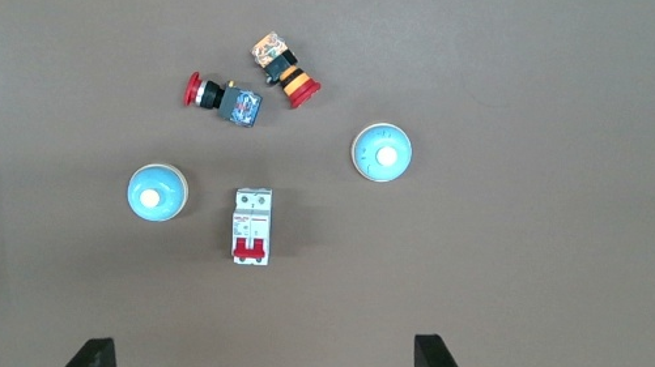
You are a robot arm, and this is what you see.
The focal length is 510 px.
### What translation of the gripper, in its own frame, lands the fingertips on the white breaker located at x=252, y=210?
3.2cm to the left; 3.2cm down; 35.3cm forward

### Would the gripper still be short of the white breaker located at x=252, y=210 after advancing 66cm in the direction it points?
no

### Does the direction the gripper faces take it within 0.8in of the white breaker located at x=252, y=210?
no

